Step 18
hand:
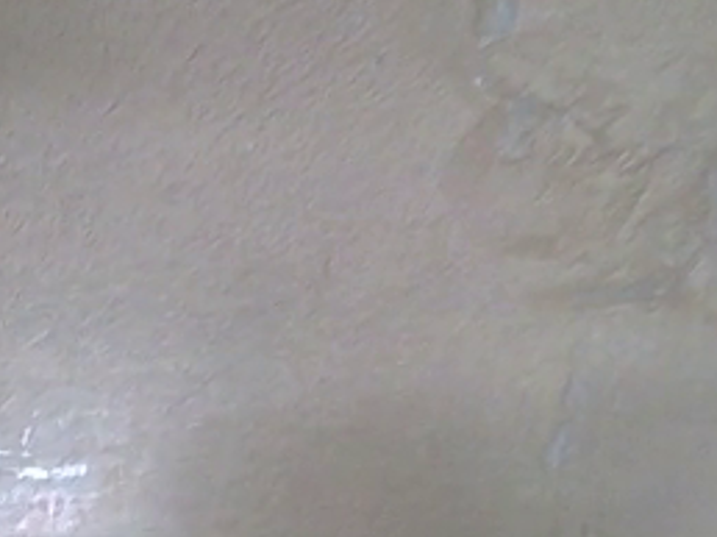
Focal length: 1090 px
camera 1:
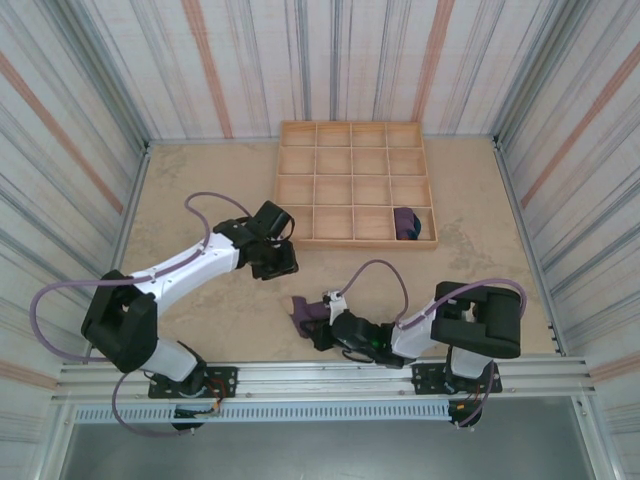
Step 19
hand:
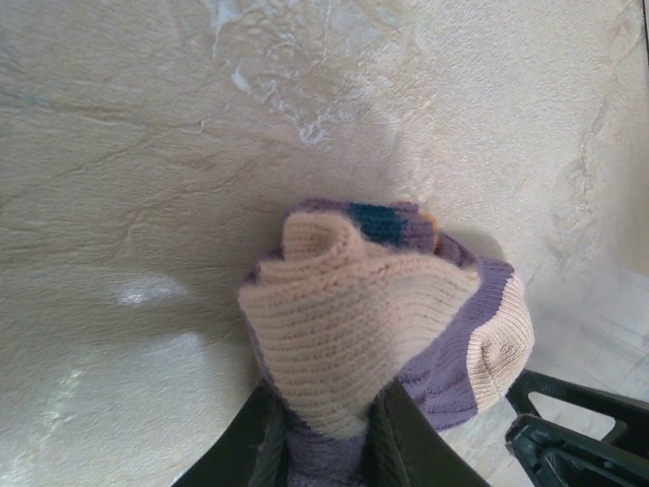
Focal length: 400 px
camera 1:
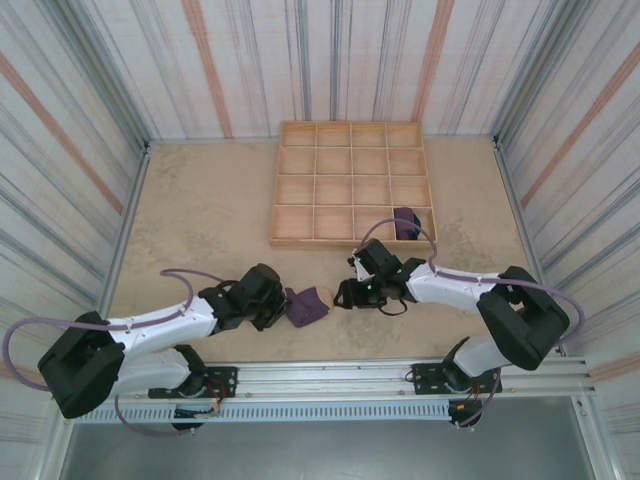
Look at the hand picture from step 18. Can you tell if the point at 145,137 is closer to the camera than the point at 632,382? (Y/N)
Y

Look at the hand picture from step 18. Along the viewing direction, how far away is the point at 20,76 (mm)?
152 mm

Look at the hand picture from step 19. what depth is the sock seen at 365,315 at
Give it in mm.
69 mm

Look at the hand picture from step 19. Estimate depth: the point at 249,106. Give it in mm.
83 mm

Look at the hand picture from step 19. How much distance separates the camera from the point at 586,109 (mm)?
159 mm

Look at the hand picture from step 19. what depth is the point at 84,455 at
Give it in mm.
94 mm

